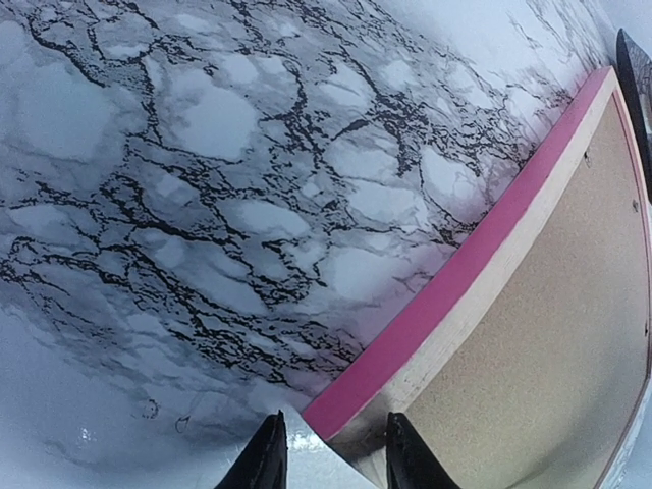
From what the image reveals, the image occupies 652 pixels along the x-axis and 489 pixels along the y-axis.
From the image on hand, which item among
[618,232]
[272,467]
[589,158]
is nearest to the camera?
[272,467]

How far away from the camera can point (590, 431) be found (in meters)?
0.22

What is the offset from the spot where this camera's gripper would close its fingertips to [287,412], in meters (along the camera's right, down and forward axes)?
(-0.015, -0.002, 0.007)

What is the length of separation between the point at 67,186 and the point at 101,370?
49mm

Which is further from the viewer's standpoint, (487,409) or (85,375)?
(487,409)

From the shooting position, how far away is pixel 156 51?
7.7cm

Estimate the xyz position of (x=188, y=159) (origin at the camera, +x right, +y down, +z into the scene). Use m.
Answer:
(-0.038, -0.024, 0.084)

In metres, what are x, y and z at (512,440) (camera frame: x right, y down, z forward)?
(0.098, 0.102, 0.149)

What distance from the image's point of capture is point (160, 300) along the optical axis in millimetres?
82

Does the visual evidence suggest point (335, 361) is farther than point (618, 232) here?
No

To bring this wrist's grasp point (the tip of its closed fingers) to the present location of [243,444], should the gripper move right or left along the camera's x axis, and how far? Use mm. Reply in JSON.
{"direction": "left", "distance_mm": 29}

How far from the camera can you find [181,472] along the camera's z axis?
0.278ft

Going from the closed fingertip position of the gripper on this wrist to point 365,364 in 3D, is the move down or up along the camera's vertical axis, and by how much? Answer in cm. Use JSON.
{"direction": "up", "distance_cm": 1.7}

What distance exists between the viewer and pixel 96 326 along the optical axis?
74 millimetres

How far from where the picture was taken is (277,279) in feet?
0.32

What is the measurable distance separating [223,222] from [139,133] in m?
0.03

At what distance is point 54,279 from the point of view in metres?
0.07

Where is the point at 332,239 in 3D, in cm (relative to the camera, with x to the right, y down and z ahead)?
(0.0, -0.4, 10.4)

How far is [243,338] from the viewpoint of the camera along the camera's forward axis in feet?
0.31

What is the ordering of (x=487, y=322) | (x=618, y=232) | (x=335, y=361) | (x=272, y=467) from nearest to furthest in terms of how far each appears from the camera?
(x=272, y=467) → (x=335, y=361) → (x=487, y=322) → (x=618, y=232)

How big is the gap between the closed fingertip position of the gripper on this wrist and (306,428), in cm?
1.5

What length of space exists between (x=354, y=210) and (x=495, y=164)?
0.256 feet

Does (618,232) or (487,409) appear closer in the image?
(487,409)

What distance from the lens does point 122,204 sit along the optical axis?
7.7cm

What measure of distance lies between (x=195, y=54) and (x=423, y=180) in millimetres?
87

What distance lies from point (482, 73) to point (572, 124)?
71 millimetres

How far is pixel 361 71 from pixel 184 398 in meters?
0.12
